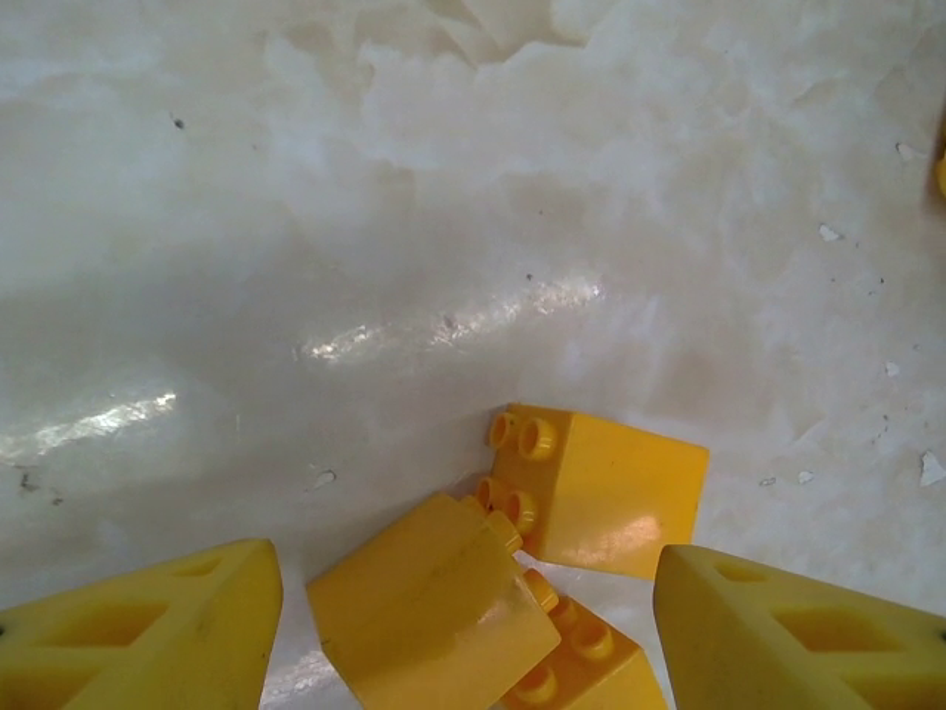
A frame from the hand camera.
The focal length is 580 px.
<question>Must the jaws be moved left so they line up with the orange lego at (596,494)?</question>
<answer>no</answer>
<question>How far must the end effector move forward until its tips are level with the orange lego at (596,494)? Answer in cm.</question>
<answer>2.9 centimetres</answer>
